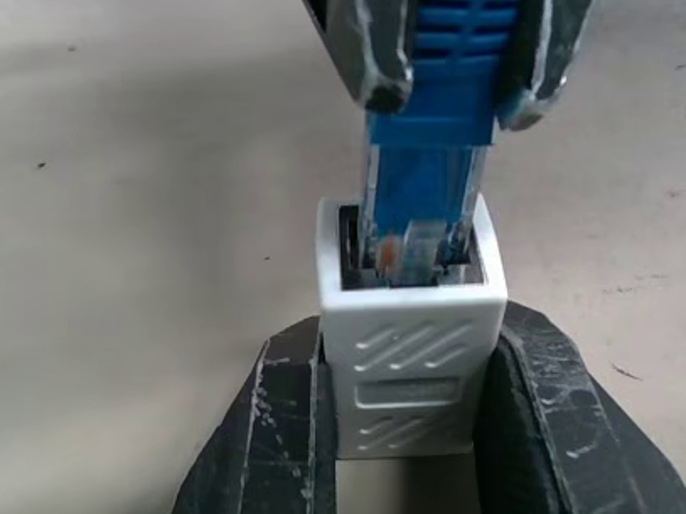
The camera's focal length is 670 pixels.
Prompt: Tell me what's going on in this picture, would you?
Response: Dark, scuffed gripper fingers at the bottom hold a white rectangular piece while another pair at the top holds a blue plug with a clear end at its opening, above a pale surface.

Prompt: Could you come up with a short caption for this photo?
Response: A blue plug with a clear tip meets a white coupler between dark gripper fingers.

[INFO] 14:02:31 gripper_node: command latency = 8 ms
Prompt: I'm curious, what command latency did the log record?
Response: 8 ms

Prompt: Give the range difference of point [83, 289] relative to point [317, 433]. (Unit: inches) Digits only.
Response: 1.5

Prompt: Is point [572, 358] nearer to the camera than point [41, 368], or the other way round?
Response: point [572, 358]

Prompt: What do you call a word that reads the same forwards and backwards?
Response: A palindrome

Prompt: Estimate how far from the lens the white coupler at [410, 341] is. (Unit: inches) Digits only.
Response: 3.1

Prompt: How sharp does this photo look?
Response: It's rather soft and slightly blurry, with little fine detail.

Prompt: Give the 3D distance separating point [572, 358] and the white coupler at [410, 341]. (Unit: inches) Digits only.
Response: 0.7

